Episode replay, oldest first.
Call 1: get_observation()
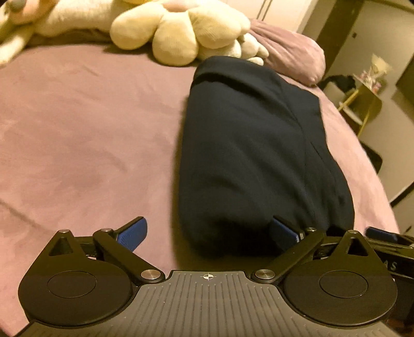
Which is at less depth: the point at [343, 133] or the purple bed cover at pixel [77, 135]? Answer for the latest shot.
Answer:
It looks like the purple bed cover at pixel [77, 135] is nearer.
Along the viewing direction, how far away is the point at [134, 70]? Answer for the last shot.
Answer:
0.480 metres from the camera.
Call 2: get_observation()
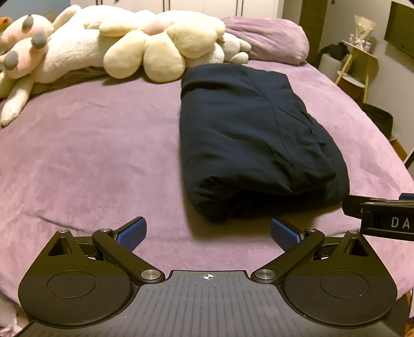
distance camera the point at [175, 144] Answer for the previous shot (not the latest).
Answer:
That's 0.326 metres.
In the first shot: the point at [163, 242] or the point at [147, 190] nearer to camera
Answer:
The point at [163, 242].
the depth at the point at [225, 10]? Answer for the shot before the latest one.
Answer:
0.505 metres or so.
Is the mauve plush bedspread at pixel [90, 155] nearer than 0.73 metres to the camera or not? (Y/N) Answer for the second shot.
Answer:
Y.
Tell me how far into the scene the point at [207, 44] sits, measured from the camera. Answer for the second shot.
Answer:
Close to 0.554 metres.
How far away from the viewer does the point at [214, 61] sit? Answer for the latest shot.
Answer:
Roughly 0.623 metres.
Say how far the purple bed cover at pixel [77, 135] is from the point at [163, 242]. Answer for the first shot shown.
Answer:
Straight line: 0.237 metres.
